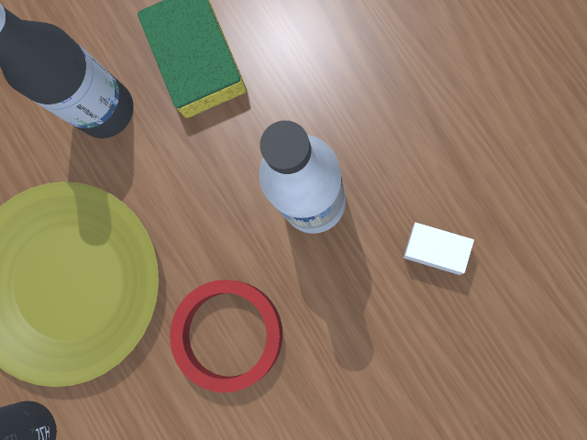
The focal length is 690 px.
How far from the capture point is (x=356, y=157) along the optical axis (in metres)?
0.64

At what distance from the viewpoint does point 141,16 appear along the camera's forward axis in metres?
0.64

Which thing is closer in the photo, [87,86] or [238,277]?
[87,86]

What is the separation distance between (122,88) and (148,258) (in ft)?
0.54

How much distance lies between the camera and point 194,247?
0.65 m

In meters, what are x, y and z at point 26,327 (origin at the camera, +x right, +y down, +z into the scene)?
(-0.253, 0.102, 0.651)

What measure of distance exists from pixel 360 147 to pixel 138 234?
222mm

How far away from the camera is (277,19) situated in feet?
2.19

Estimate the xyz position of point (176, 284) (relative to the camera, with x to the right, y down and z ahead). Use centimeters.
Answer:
(-11.0, 6.1, 64.6)

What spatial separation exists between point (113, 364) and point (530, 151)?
425 mm

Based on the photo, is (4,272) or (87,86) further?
(4,272)

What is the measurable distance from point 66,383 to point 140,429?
8.0 cm

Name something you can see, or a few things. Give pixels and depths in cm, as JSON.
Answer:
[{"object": "bottle", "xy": [301, 177], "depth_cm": 44.7}, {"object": "plate", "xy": [71, 283], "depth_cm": 65.3}, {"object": "block", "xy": [438, 248], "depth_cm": 59.2}]

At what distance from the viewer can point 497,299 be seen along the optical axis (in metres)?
0.61

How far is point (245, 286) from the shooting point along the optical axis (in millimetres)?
615

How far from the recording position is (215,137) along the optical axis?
660 mm

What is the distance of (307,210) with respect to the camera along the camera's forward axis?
1.635ft

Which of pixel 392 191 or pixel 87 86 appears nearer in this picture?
pixel 87 86
